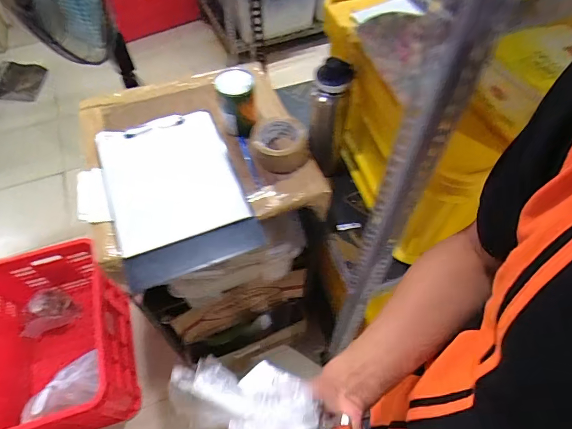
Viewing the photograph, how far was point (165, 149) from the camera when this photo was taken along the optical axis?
82.0 cm

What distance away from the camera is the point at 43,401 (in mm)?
1079

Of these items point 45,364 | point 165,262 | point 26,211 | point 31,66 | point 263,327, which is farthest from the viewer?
point 31,66

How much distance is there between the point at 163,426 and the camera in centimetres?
130.7

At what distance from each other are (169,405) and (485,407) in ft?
4.146

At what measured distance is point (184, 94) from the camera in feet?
2.836

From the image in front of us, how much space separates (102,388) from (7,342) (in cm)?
49.4

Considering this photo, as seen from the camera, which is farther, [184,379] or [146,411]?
[146,411]

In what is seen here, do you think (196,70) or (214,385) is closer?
(214,385)

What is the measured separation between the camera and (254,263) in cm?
75.6

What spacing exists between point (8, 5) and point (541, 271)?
130.4 cm

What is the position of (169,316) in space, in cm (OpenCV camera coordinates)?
(-27.5, 24.1, 90.0)

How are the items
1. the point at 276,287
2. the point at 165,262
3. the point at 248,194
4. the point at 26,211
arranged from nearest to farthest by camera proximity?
the point at 165,262 → the point at 248,194 → the point at 276,287 → the point at 26,211

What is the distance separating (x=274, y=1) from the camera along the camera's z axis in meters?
2.126

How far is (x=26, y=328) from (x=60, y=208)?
0.721m

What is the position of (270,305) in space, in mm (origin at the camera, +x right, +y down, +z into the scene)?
(-47, 273, 1136)

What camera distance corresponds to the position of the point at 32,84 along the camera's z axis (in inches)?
94.11

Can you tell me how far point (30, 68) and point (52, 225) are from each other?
1159 mm

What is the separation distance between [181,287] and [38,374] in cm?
101.1

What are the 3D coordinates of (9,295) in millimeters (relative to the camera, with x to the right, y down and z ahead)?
(-978, 287, 1342)

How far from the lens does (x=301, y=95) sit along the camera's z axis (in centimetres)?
103.1

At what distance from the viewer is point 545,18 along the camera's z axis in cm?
30.4

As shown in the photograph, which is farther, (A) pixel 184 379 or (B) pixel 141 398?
(B) pixel 141 398
